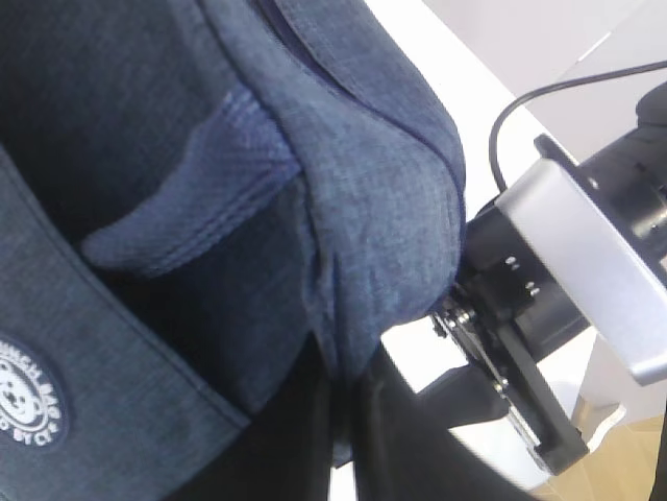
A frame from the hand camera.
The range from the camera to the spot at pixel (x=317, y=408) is 3.3 inches.
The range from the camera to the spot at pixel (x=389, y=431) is 3.0 inches.
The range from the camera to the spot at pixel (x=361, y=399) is 3.5 inches.
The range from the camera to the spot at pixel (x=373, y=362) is 3.8 inches.
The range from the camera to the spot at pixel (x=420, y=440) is 2.9 inches.
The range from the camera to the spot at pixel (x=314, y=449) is 2.9 inches.
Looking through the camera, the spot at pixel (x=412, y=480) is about 2.5 inches away.
